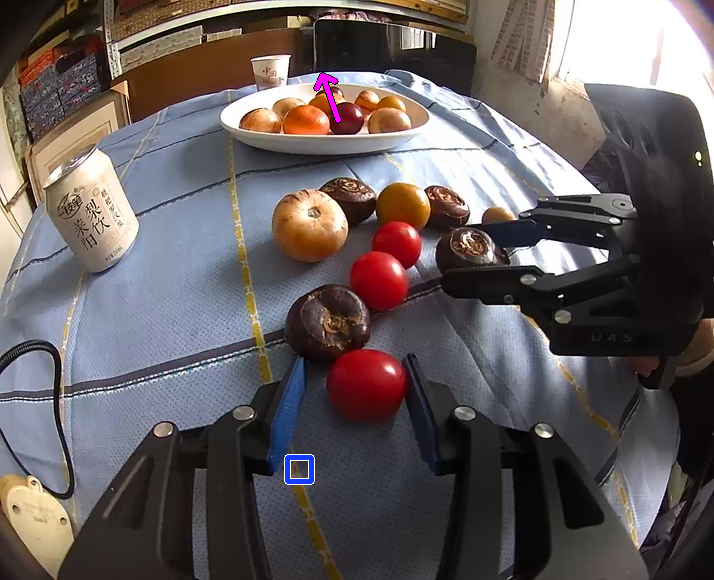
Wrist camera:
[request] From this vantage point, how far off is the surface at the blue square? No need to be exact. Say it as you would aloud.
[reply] Ninety-nine millimetres
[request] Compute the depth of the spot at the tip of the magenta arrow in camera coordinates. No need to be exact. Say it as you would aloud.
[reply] Four hundred eighty millimetres
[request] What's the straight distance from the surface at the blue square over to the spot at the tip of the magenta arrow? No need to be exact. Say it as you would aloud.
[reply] Six hundred ninety-two millimetres
